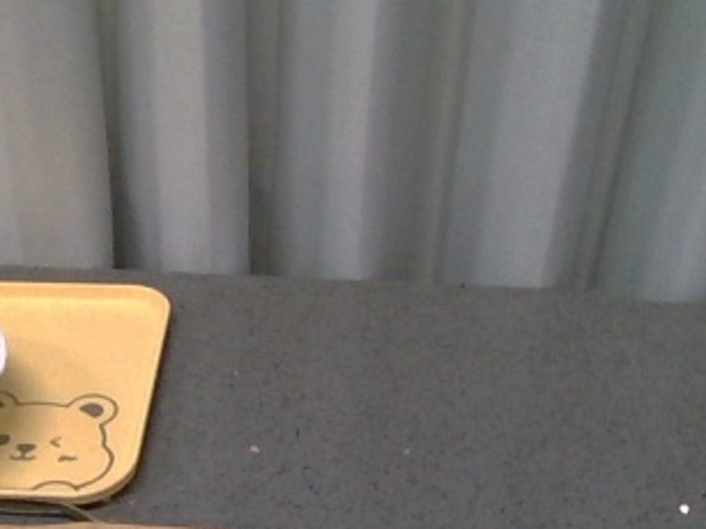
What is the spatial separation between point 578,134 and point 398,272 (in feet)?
0.576

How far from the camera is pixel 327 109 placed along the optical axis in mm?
686

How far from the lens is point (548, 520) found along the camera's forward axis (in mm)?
504

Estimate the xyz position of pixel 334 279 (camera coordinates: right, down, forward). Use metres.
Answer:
(-0.016, 0.012, 0.736)

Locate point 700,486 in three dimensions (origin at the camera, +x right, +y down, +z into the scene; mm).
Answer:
(194, 126, 539)

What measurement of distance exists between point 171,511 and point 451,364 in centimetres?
23.1

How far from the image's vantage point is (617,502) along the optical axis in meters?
0.520

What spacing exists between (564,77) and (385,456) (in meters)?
0.304

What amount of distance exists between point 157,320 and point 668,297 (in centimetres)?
40.4

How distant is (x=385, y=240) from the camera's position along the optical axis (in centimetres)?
73.9

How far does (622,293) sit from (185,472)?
0.421 m

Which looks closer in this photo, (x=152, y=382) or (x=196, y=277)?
(x=152, y=382)

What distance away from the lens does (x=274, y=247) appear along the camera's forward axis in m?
0.753

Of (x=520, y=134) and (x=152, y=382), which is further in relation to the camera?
(x=520, y=134)

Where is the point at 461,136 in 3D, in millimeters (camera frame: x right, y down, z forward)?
(80, -96, 715)

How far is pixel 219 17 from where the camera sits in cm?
63.5

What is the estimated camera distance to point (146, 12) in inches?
24.94

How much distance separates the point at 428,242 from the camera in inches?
29.82

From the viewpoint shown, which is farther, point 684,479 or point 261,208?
point 261,208

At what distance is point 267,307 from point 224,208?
0.282ft

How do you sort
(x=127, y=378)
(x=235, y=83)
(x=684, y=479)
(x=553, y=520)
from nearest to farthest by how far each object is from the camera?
(x=553, y=520)
(x=684, y=479)
(x=127, y=378)
(x=235, y=83)

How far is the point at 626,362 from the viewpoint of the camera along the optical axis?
65.1 centimetres

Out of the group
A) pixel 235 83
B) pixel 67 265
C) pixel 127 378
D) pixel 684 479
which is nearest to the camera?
pixel 684 479
